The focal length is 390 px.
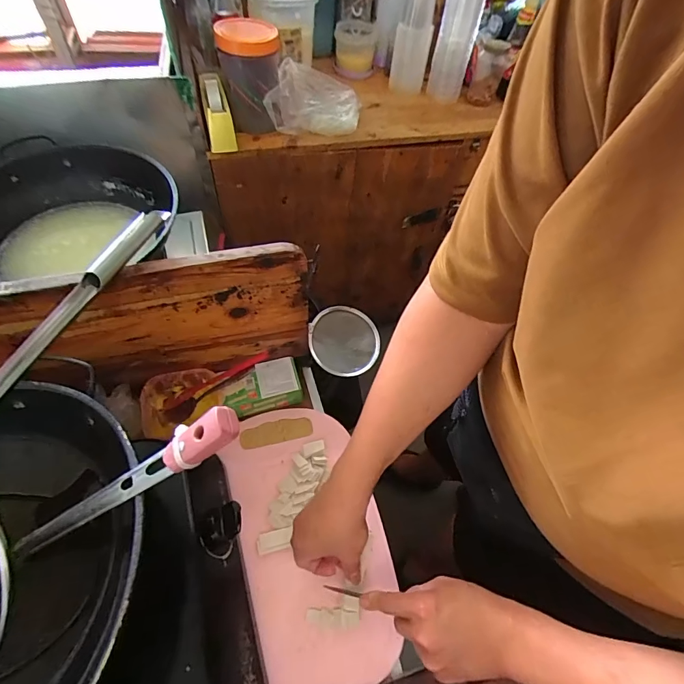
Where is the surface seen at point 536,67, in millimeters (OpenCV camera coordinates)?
(112, -158, 227)

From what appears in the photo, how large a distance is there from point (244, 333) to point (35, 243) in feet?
1.211

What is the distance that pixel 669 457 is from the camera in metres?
0.203

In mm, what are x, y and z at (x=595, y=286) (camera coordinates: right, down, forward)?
(137, -30, 213)

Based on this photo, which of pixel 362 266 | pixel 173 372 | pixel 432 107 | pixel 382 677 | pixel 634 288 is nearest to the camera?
pixel 634 288

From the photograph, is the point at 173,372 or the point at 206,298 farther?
the point at 173,372

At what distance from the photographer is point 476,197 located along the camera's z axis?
0.989 feet

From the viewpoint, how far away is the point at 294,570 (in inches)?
18.81

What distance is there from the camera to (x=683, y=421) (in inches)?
7.69

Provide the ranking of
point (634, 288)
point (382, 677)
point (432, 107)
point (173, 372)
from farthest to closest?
point (432, 107) → point (173, 372) → point (382, 677) → point (634, 288)

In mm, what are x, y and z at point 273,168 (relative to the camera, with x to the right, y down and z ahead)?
(-158, -402, 909)

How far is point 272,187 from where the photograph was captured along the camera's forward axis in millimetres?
946

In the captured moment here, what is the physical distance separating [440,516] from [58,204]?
116.1 centimetres

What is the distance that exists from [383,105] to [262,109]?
0.340m

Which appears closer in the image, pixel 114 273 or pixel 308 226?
pixel 114 273

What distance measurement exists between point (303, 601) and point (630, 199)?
0.501 metres

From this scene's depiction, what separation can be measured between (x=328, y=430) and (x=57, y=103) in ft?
2.283

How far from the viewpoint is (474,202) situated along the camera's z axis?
30.4 cm

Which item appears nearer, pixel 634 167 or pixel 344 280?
pixel 634 167

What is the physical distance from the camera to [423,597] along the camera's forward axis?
385 millimetres

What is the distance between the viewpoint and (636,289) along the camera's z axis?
0.198 m

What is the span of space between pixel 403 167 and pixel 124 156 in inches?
24.60

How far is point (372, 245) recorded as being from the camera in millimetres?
1166
